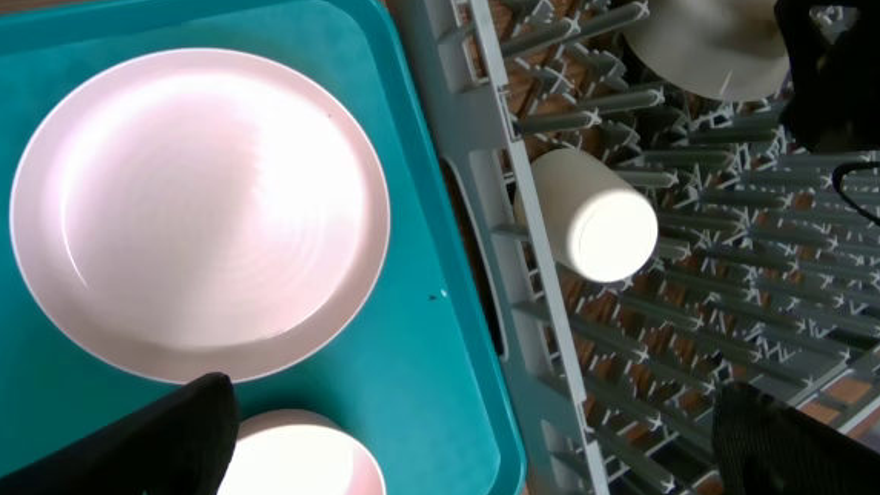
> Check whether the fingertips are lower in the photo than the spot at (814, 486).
no
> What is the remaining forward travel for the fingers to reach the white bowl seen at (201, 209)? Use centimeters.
18.9cm
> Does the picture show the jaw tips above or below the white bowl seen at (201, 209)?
below
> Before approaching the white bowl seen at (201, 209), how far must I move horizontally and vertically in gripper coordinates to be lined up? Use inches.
left 6.2in and down 1.8in
